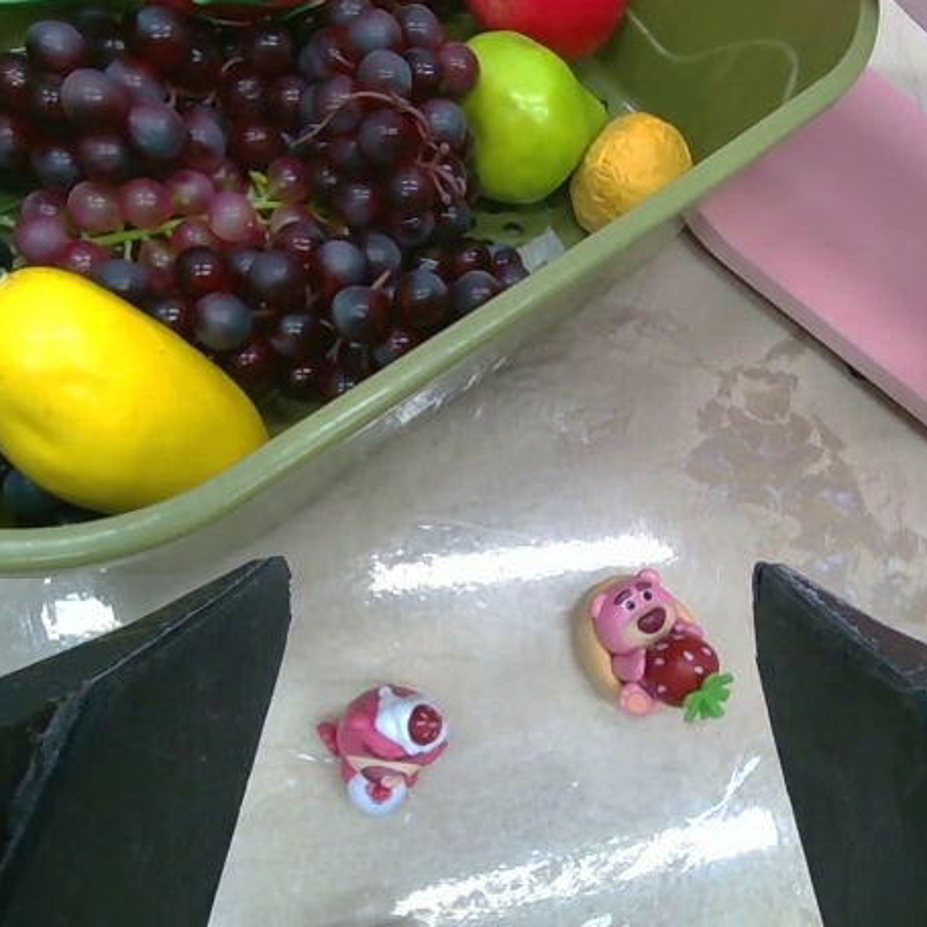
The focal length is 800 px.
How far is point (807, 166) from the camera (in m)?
0.449
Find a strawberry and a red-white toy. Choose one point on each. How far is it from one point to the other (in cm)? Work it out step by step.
Strawberry: at (681, 673), depth ≈ 31.8 cm
Red-white toy: at (392, 732), depth ≈ 27.6 cm
Offset in the image plane ≈ 10.7 cm
Depth offset = 31.8 − 27.6 = 4.2 cm
Distance = √(offset in the image plane² + depth offset²) = √(10.7² + 4.2²) = 11.5 cm
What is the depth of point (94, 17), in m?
0.289
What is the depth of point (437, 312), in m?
0.298
